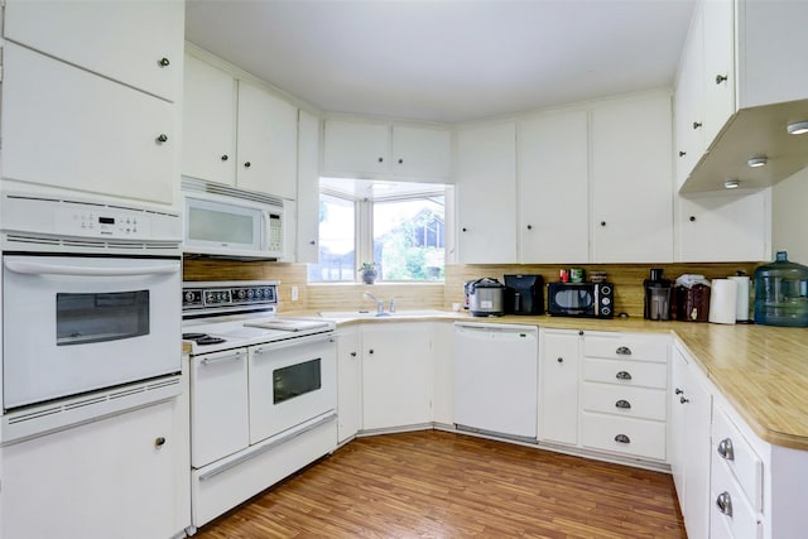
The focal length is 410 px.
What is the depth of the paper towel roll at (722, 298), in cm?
249.9
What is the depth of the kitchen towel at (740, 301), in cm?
251.4
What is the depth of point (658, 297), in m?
2.807
